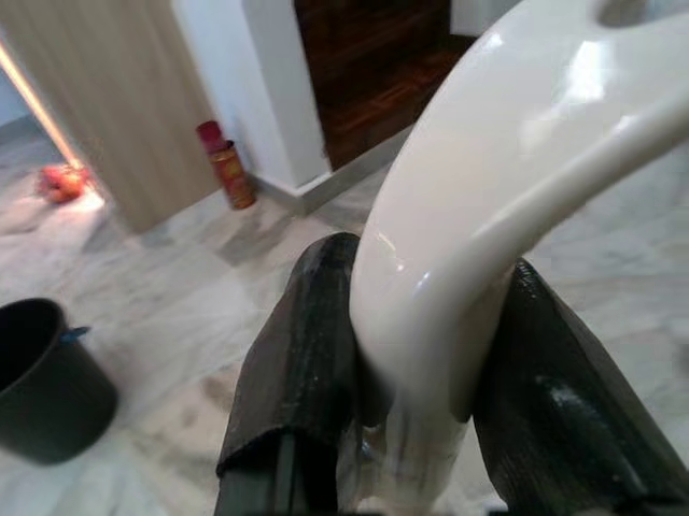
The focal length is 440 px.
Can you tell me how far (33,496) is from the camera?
2.894 ft

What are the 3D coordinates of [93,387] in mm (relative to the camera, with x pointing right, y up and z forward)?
(-529, -286, 919)

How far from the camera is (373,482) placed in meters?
0.083

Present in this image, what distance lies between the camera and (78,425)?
0.892 meters

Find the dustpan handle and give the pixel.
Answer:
(483, 182)

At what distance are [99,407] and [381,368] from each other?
106.8 cm

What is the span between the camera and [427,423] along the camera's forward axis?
68 millimetres

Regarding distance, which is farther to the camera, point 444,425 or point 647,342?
point 647,342

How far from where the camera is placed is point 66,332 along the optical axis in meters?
0.856

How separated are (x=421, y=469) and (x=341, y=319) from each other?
0.125 feet

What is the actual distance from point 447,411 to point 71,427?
1046mm

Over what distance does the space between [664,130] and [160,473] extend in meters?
1.007

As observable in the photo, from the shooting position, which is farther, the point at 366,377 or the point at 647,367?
the point at 647,367

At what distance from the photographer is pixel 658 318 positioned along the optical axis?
2.935 feet

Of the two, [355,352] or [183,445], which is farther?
[183,445]

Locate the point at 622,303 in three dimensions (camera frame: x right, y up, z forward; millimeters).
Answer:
(600, -110, 933)

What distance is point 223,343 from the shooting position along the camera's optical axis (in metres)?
1.079

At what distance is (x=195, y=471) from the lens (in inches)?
33.64
